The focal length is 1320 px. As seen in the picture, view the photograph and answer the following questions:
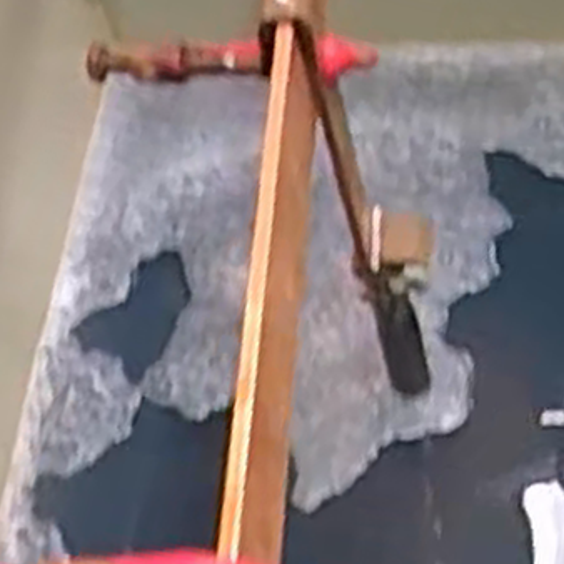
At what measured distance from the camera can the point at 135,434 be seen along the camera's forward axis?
2.661ft

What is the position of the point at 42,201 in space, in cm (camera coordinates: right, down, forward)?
(-16.2, -5.6, 92.8)

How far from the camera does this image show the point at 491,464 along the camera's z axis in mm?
761

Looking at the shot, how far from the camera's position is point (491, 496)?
0.752m

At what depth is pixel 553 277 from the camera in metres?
0.823

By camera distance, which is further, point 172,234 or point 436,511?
point 172,234

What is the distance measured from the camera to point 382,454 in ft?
2.539

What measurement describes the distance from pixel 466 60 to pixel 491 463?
306mm

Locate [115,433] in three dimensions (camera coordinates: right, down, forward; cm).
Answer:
(-9.7, 8.9, 81.3)

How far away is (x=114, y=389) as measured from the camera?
829 mm

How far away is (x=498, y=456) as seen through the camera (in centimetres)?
76.3

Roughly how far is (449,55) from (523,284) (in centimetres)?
19.5

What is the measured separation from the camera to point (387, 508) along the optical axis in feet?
2.497

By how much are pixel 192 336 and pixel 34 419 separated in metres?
0.105

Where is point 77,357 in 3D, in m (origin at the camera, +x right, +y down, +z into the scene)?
(-0.125, 0.046, 0.843)

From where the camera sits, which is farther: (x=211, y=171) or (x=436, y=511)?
(x=211, y=171)

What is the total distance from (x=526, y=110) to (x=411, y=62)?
95mm

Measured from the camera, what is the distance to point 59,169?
36.85 inches

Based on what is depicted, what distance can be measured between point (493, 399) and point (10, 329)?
1.035ft

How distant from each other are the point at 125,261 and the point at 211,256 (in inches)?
2.25
